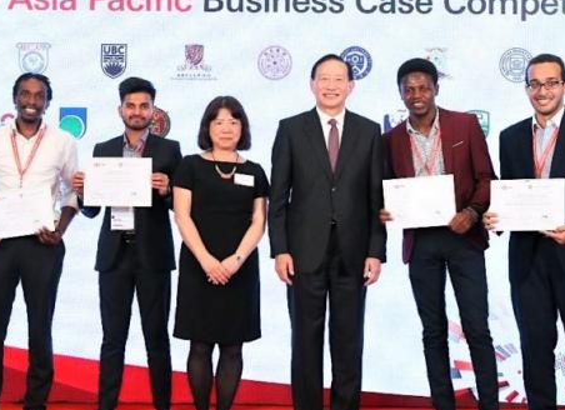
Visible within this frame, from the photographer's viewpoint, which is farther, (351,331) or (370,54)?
(370,54)

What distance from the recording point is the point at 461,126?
365 centimetres

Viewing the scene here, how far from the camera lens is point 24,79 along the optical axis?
3.75 m

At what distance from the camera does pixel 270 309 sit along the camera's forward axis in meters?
4.80

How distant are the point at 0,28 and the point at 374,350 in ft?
9.47

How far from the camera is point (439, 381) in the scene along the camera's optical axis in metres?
3.73

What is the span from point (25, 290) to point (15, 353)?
1.15 m

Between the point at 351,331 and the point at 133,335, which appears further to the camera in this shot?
the point at 133,335

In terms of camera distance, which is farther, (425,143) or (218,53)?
(218,53)

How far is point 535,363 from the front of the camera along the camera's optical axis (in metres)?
3.56

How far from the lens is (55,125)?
474 centimetres

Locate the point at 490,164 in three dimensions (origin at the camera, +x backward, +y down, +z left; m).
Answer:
(-3.68, -0.18, -0.91)

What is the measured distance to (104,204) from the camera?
12.2 ft

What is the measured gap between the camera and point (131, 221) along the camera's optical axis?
383cm

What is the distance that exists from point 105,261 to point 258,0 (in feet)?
6.25

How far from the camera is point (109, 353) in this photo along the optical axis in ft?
12.8

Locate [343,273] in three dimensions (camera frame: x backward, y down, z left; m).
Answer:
(-3.58, 0.29, -0.26)

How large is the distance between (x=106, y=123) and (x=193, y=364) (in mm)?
1778

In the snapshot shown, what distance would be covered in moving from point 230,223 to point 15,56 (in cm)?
204

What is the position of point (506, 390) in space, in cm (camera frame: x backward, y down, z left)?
(-480, 106, -128)

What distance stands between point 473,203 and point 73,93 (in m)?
2.45
